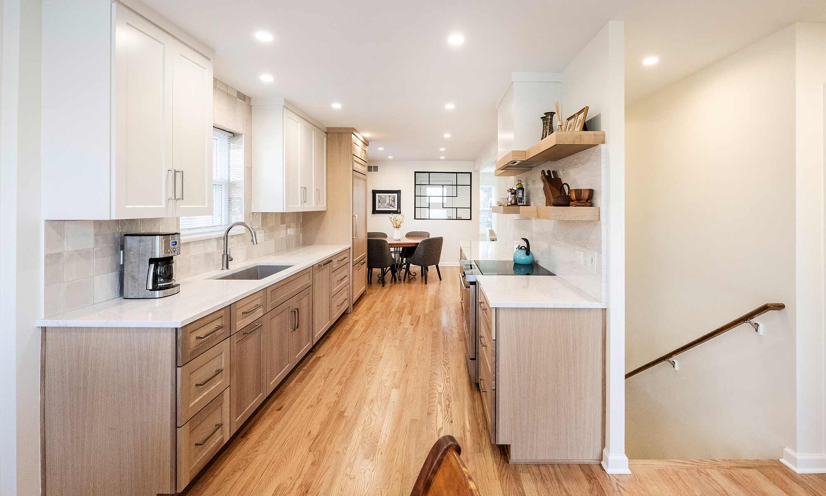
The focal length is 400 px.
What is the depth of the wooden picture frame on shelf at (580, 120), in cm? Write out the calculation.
Endpoints: (585, 105), (581, 131)
Actual size ≈ 15.6 cm
Size in the image = √((585 − 581)² + (131 − 105)²) = 26 px
Depth = focal length × actual size ÷ size in the image = 400 × 15.6 ÷ 26 = 240.0 cm
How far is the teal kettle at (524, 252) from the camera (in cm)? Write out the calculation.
Endpoints: (524, 237), (524, 264)
Actual size ≈ 24.8 cm
Size in the image = 264 − 237 = 27 px
Depth = focal length × actual size ÷ size in the image = 400 × 24.8 ÷ 27 = 367.4 cm
